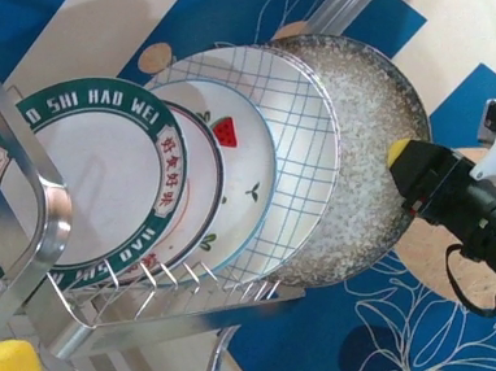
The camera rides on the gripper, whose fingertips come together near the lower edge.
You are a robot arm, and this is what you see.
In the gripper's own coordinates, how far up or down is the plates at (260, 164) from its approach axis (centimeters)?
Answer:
down by 12.1 cm
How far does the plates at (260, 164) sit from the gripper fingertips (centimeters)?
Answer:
37.8 cm
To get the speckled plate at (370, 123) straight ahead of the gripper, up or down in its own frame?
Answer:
down
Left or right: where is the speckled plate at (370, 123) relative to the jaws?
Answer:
right
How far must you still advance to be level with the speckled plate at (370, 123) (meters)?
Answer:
0.399 m
